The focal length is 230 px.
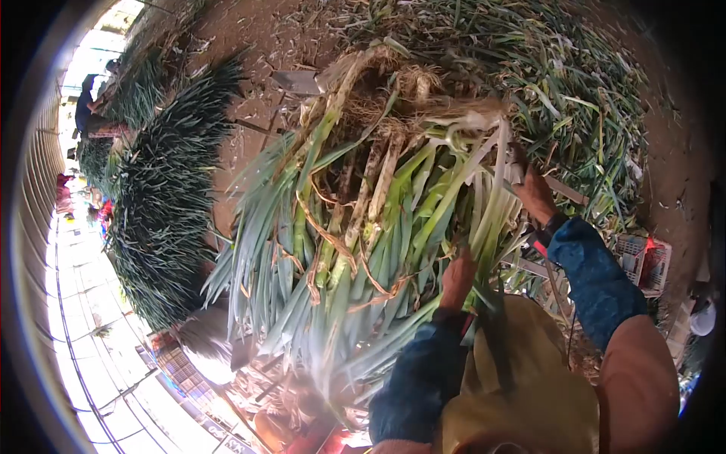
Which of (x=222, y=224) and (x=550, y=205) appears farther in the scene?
(x=222, y=224)

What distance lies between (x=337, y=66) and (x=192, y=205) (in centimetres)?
140.0

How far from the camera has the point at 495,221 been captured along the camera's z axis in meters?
0.585

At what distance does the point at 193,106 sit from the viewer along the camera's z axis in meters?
0.974

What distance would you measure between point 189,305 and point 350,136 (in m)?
1.665

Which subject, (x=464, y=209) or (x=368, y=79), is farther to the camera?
(x=464, y=209)

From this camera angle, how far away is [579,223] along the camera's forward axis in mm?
256

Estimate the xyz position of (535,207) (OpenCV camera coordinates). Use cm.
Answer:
(29.8, -4.7, 34.8)

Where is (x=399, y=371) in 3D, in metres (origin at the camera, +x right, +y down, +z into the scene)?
(0.044, 0.219, 0.319)

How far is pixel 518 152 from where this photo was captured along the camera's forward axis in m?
0.414

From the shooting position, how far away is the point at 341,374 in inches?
25.64

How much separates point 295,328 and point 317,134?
1.665ft

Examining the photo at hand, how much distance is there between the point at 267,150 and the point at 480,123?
79.4 centimetres

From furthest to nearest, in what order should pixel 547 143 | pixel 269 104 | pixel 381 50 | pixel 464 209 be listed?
1. pixel 269 104
2. pixel 547 143
3. pixel 464 209
4. pixel 381 50

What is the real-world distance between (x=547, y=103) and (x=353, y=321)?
1195 millimetres

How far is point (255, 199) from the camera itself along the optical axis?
0.532m

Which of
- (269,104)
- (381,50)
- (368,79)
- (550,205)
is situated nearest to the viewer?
(550,205)

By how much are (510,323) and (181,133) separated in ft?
6.132

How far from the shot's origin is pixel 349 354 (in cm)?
63.6

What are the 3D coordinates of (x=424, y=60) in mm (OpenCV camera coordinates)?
(249, -815, 858)

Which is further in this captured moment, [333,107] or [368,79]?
[368,79]

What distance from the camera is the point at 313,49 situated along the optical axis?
3.587 feet

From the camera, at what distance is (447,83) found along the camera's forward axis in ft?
2.095
